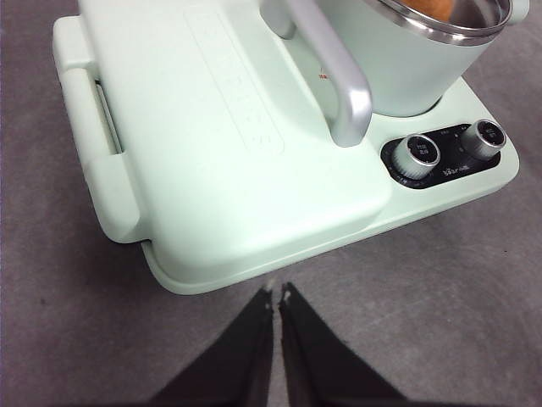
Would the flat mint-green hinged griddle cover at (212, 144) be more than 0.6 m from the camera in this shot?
Nope.
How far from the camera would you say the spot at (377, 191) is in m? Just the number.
0.26
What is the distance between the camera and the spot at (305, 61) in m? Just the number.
0.29
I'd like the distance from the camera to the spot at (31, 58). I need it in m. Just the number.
0.35
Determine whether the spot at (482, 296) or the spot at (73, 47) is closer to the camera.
spot at (73, 47)
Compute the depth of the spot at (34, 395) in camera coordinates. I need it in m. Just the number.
0.23
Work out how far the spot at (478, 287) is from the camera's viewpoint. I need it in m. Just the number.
0.35
